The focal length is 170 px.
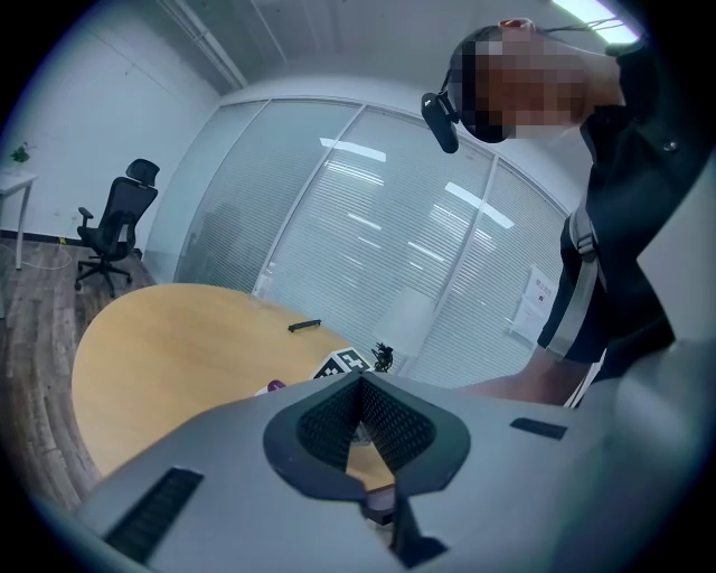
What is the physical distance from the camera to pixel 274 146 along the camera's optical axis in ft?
3.532

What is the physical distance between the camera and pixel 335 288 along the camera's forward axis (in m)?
1.019

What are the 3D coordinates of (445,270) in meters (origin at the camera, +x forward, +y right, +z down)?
(0.944, 0.531, -0.115)

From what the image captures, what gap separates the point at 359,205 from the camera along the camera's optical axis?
39.44 inches

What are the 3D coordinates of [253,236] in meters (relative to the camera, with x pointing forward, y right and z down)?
(1.089, -0.762, -0.386)

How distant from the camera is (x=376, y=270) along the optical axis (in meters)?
0.991

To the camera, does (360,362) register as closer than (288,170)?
Yes

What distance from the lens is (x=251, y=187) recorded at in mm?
1096

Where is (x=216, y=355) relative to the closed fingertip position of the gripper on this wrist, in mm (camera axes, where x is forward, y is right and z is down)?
(245, -384, 123)

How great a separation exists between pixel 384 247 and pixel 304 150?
996 mm

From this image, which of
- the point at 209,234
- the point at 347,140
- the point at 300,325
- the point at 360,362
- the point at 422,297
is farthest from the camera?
the point at 209,234

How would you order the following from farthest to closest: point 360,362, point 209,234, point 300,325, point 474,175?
1. point 209,234
2. point 474,175
3. point 300,325
4. point 360,362

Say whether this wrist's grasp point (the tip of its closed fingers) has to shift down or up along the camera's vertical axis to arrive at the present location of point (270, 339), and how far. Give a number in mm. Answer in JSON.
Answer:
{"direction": "down", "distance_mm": 133}

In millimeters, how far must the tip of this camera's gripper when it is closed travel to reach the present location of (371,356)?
956

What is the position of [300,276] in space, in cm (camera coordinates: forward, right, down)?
(104.6, -36.7, -7.9)

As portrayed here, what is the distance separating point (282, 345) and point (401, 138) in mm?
1494

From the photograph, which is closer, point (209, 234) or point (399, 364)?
point (399, 364)

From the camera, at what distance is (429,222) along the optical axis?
3.129 ft

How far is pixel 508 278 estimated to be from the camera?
887 mm

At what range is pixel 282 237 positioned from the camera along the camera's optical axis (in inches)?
41.82

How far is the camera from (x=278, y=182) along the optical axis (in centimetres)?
106.8

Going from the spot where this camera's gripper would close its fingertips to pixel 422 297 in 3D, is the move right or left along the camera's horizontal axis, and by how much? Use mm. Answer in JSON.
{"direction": "right", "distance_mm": 177}

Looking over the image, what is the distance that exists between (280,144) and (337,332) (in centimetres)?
156.0

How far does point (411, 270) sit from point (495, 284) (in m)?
0.569

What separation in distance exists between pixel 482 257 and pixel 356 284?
0.819m

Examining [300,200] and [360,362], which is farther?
[300,200]

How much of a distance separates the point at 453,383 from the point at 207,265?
2.086 m
